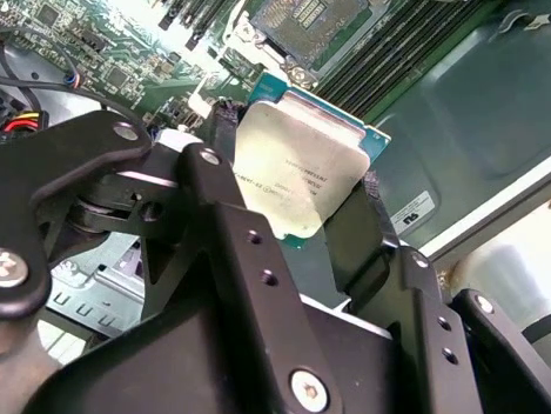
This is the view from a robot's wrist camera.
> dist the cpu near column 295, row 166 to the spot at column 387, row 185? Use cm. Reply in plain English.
The 3D distance between the cpu near column 295, row 166 and the spot at column 387, row 185 comes to 15.7 cm.
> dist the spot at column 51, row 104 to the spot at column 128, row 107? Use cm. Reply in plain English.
The 3D distance between the spot at column 51, row 104 and the spot at column 128, row 107 comes to 6.5 cm.
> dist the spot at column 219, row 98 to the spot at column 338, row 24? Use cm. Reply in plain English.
The 3D distance between the spot at column 219, row 98 and the spot at column 338, row 24 comes to 9.8 cm.
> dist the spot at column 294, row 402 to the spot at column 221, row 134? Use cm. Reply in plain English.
The 3D distance between the spot at column 294, row 402 and the spot at column 221, row 134 comes to 8.5 cm.
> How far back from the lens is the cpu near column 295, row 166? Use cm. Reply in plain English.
Along the camera's viewing axis, the cpu near column 295, row 166 is 15.0 cm out.
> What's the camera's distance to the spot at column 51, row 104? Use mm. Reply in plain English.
The spot at column 51, row 104 is at a depth of 348 mm.
